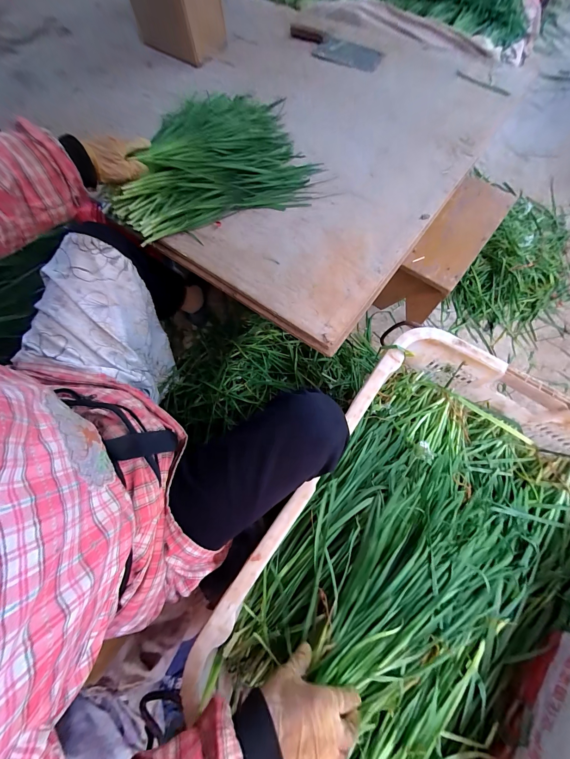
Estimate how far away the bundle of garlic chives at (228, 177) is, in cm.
56.7
